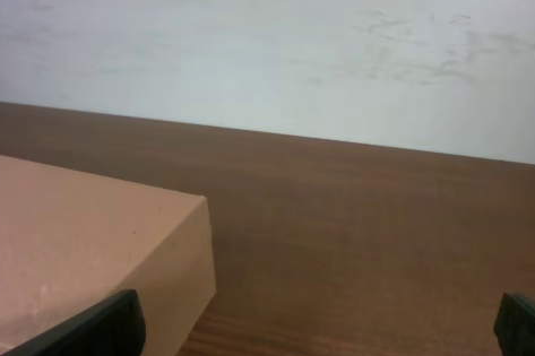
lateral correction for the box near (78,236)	Left.
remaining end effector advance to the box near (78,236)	11 cm.
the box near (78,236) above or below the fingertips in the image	Above.
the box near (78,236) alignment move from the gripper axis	Left by 15 cm and down by 5 cm.
